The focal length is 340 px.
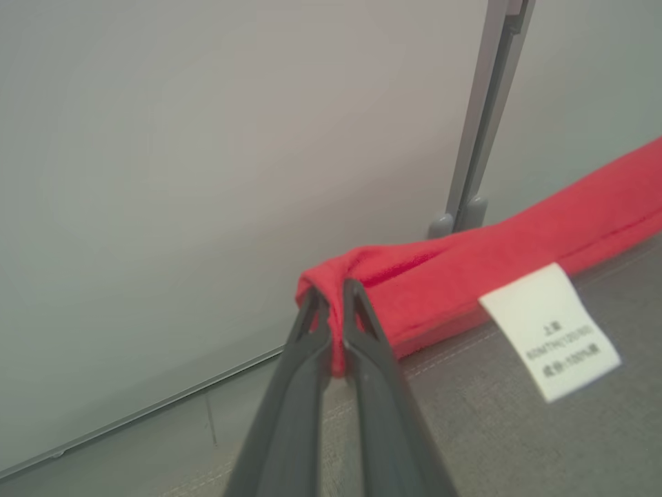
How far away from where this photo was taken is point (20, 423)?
0.44 metres

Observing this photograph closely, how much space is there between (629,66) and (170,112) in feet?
1.87

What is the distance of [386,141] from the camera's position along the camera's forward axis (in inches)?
14.42

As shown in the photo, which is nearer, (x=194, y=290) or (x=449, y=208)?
(x=194, y=290)

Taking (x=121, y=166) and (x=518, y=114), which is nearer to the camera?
(x=121, y=166)

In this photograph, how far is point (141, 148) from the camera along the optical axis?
10.86 inches

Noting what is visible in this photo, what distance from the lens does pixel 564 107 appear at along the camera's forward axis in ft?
1.46

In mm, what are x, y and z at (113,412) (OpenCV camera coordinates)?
(-315, 238, 503)

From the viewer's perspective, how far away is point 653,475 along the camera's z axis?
7.89 inches

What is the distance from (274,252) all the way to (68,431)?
0.41m

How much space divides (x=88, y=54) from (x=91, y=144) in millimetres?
66

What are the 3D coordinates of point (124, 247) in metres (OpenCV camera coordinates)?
(-0.196, -0.001, 0.332)

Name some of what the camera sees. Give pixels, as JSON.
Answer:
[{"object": "garment", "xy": [593, 214]}]

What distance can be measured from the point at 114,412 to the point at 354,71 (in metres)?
0.56

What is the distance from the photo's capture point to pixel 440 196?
0.47m

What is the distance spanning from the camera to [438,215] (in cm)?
49.6

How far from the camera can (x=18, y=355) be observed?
1.207 feet

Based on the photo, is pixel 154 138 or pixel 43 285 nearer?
pixel 154 138
